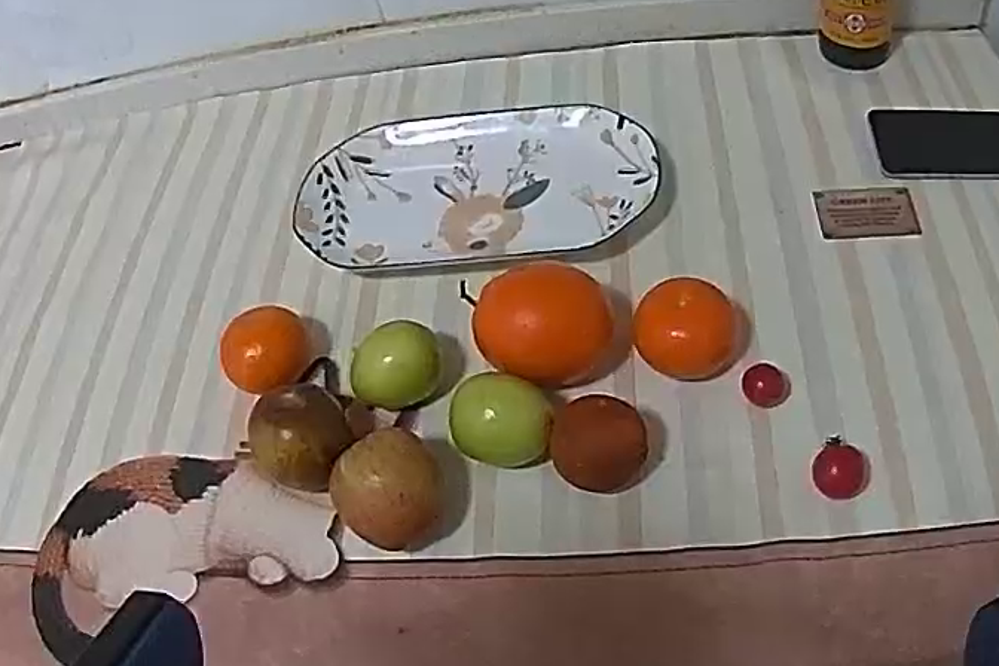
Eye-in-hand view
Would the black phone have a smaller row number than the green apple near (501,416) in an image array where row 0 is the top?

yes

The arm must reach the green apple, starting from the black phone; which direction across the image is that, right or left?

left

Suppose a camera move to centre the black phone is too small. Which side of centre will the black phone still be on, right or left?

right

